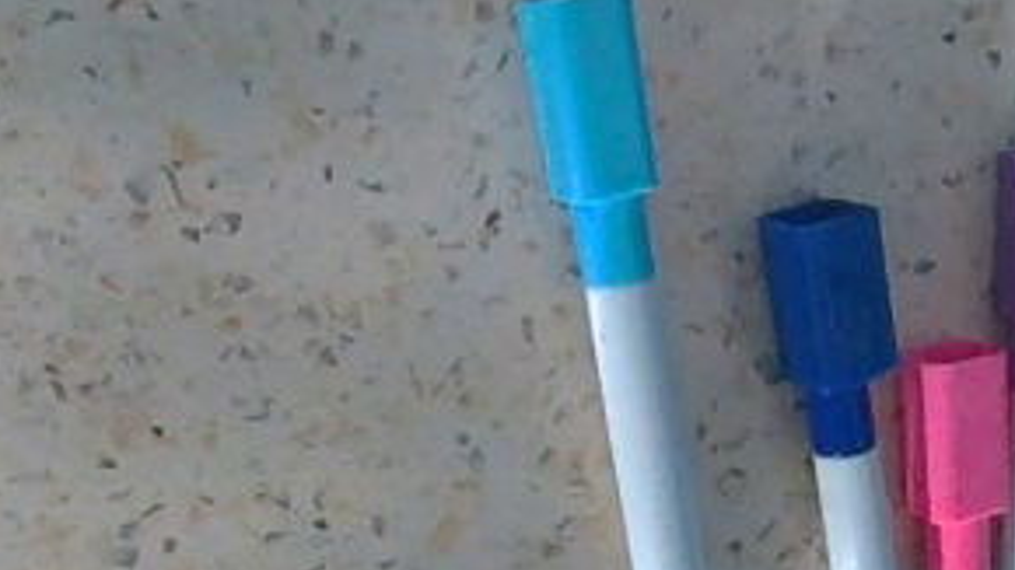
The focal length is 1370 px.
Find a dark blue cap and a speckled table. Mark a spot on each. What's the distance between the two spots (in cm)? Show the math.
Dark blue cap: at (827, 291), depth ≈ 17.4 cm
Speckled table: at (33, 246), depth ≈ 14.5 cm
Offset in the image plane ≈ 8.8 cm
Depth offset = 17.4 − 14.5 = 2.9 cm
Total distance = √(offset in the image plane² + depth offset²) = √(8.8² + 2.9²) = 9.3 cm
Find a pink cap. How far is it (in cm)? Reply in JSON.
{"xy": [960, 435], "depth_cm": 19.0}
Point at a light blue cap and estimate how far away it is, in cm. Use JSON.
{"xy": [589, 89], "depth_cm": 15.6}
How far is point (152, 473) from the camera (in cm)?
15.4
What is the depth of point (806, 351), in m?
0.179
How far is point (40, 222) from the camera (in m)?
0.145
